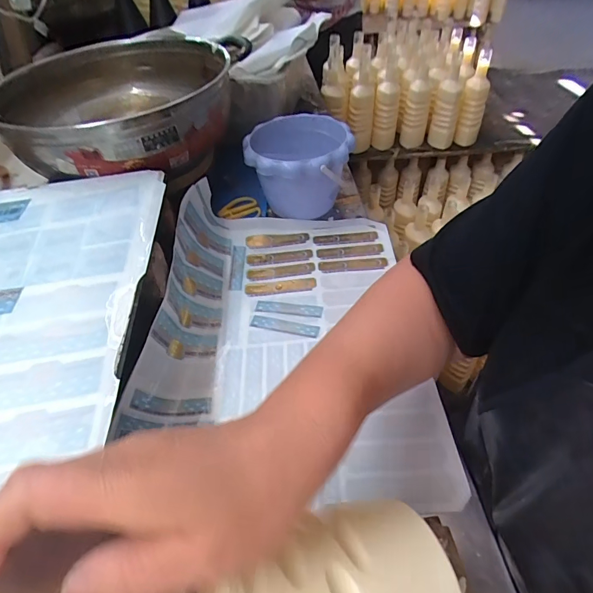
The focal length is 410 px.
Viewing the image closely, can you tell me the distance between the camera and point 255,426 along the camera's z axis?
203 mm

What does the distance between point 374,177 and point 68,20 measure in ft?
3.36

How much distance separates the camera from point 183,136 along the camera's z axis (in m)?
0.51

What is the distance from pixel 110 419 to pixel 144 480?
0.14 metres

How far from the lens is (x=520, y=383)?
258 millimetres

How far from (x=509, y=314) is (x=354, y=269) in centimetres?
29.9

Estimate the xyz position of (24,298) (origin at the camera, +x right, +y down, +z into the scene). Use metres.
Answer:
(-0.247, 0.002, 0.371)

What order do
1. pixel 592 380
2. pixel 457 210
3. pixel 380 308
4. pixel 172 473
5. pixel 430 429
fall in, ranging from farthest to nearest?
pixel 457 210
pixel 430 429
pixel 380 308
pixel 592 380
pixel 172 473

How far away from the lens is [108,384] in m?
0.30

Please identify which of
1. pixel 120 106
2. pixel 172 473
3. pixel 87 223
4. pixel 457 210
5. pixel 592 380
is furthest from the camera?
pixel 457 210

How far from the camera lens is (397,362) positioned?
0.27 meters

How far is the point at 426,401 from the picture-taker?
0.41 metres

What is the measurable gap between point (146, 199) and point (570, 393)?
16.67 inches

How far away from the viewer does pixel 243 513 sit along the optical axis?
6.69 inches

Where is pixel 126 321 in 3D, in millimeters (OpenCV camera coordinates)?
(-143, 21, 344)

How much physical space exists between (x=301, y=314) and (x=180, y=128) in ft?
0.88

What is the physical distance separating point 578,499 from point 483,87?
136.1 centimetres

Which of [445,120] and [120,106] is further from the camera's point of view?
[445,120]

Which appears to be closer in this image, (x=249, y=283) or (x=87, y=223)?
(x=87, y=223)

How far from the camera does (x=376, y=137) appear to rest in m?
1.34

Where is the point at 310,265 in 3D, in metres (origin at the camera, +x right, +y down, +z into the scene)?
(0.019, -0.043, 0.562)

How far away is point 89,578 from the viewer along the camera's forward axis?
0.528ft

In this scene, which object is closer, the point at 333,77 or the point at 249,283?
the point at 249,283
